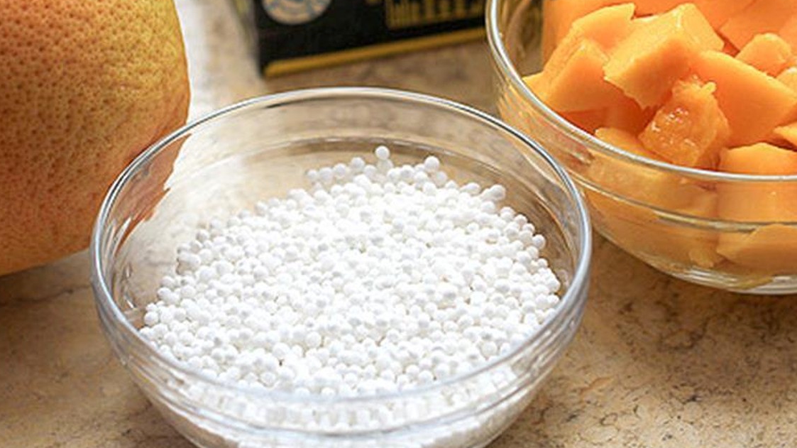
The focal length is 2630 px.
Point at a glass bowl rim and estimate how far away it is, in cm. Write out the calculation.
Position in the image: (292, 398)
Endpoints: (89, 258), (588, 250)
Apparent span = √((588 − 89)² + (258 − 250)²) = 499 px
Actual span ≈ 9.3 cm
Distance from the camera = focal length × actual span ÷ apparent span = 2630 × 9.3 ÷ 499 = 49.0 cm
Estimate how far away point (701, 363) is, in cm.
52.0
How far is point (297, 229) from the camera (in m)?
0.517
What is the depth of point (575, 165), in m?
0.518
